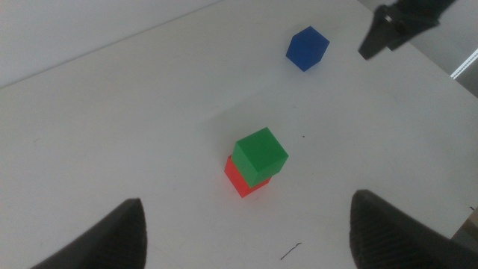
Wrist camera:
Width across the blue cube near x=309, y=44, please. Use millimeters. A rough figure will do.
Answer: About 67 mm.
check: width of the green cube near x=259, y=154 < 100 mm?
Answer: yes
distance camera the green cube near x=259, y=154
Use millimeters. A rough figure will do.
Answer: Roughly 429 mm from the viewpoint.
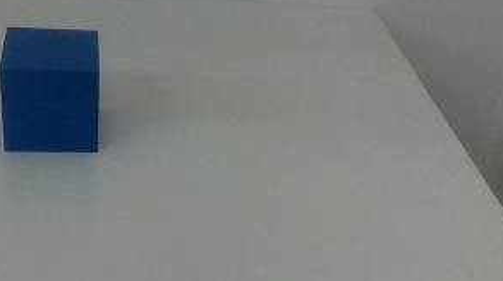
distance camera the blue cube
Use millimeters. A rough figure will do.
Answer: Roughly 408 mm from the viewpoint.
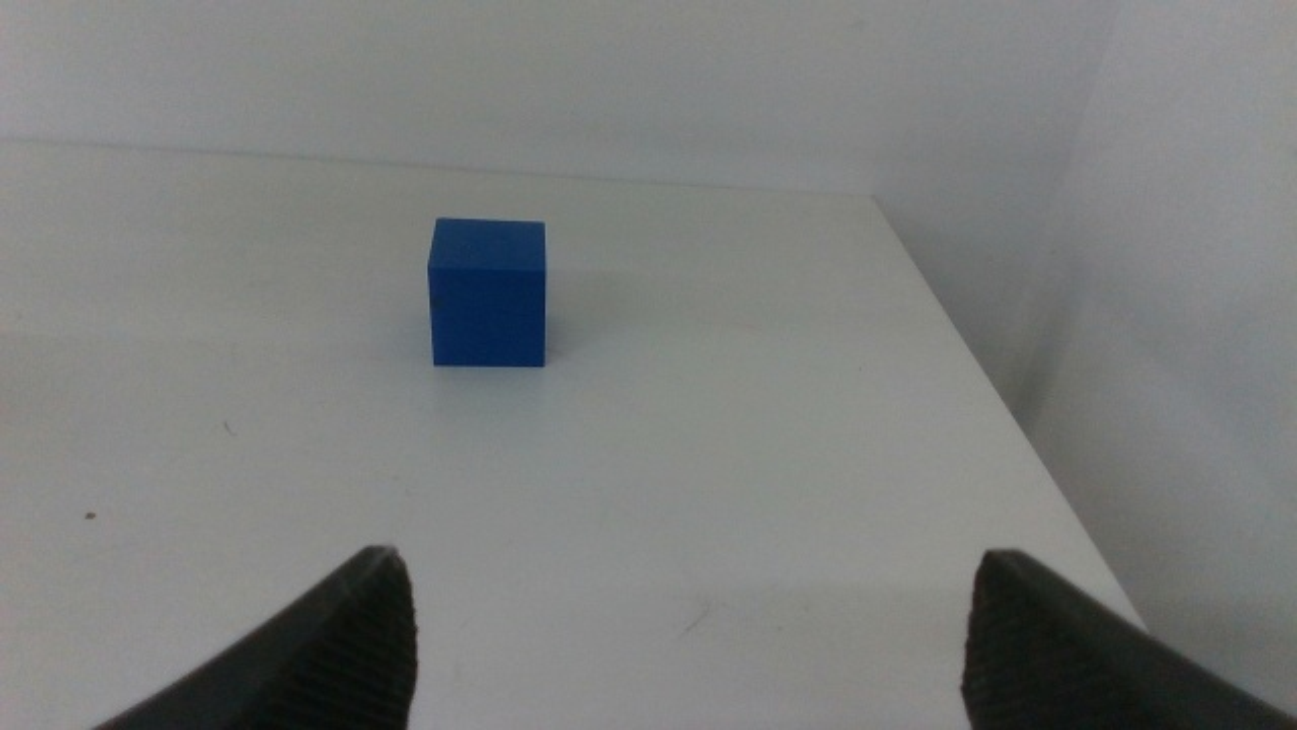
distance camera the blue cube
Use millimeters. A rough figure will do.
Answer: Roughly 421 mm from the viewpoint.
